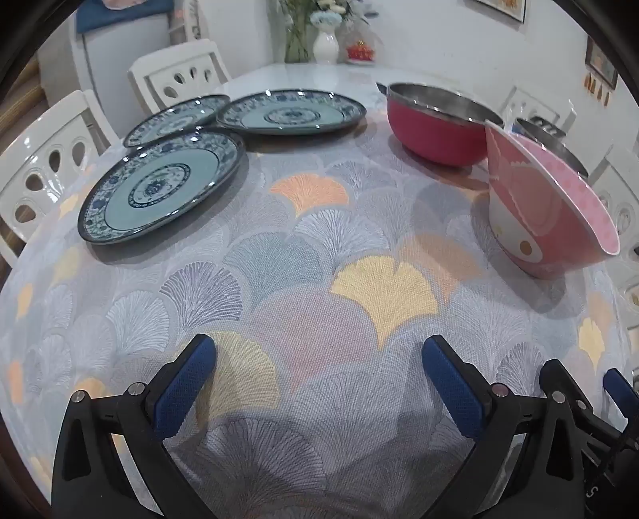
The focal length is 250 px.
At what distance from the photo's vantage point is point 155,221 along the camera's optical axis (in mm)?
135

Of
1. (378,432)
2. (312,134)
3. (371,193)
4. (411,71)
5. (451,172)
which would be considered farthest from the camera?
(411,71)

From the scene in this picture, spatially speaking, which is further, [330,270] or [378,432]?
[330,270]

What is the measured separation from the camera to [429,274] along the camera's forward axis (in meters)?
0.129

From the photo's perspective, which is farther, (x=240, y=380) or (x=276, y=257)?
(x=276, y=257)

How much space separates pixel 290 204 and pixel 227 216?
0.144ft

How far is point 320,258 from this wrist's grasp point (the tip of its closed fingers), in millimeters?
40

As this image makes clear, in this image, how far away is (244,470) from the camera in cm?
7.2

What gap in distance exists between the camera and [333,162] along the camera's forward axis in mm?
195

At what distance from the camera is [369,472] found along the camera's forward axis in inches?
2.86

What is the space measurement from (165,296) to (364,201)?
0.142m

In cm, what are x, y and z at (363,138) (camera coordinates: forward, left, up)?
(22.5, -4.8, 13.1)

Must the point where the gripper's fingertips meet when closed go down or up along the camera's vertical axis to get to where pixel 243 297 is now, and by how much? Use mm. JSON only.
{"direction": "up", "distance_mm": 19}

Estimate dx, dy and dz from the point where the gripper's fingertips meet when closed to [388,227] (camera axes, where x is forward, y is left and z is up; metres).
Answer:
(0.019, -0.046, 0.060)

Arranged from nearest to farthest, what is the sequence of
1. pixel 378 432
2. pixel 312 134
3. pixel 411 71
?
pixel 378 432 → pixel 312 134 → pixel 411 71

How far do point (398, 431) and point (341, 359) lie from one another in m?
0.042

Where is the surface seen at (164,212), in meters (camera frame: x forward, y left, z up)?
(0.160, 0.117, 0.042)

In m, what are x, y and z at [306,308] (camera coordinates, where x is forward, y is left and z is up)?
(0.118, 0.005, -0.020)

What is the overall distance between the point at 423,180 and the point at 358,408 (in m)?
0.177

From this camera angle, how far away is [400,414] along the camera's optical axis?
0.286 ft

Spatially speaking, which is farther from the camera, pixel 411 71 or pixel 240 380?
pixel 411 71

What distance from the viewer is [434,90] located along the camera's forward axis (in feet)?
0.649

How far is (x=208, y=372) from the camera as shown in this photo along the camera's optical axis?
0.094 metres

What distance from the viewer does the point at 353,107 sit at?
257mm

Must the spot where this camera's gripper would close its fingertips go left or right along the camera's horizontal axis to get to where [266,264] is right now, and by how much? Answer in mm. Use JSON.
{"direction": "left", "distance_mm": 28}

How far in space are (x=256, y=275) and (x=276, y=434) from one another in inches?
3.18

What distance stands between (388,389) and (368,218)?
104 millimetres
